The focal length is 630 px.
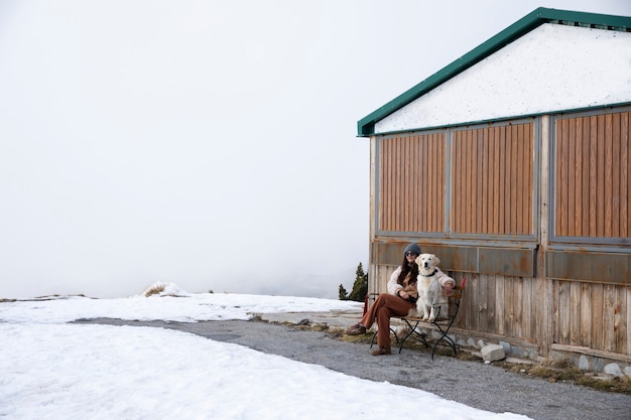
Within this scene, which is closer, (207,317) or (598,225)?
(598,225)

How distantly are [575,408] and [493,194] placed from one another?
10.9ft

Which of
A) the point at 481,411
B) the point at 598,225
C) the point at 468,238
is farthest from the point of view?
the point at 468,238

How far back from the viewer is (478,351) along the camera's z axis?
8633 millimetres

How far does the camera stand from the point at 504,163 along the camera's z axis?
27.8 ft

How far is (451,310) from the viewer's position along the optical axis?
903 centimetres

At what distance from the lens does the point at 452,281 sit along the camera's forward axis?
27.5 ft

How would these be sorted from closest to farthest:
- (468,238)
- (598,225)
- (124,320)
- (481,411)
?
(481,411)
(598,225)
(468,238)
(124,320)

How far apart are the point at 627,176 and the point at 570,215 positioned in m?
0.82

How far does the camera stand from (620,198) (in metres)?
7.34

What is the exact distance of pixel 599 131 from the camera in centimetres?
751

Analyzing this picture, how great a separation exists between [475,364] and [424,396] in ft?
6.46

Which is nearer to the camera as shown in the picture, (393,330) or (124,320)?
(393,330)

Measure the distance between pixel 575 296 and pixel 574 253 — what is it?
1.74ft

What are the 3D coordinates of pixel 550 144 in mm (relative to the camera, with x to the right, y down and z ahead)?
(2975, -828, 7930)

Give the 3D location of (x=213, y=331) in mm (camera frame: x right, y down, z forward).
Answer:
(-1747, 2082, 10711)

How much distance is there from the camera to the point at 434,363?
8078 mm

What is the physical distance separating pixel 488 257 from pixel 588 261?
4.59ft

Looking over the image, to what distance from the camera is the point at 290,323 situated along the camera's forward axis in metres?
11.5

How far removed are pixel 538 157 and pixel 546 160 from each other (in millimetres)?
132

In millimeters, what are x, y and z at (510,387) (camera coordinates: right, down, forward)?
(2127, 1935, 6844)

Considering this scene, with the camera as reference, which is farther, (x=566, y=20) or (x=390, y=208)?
(x=390, y=208)

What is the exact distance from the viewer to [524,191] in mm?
8227
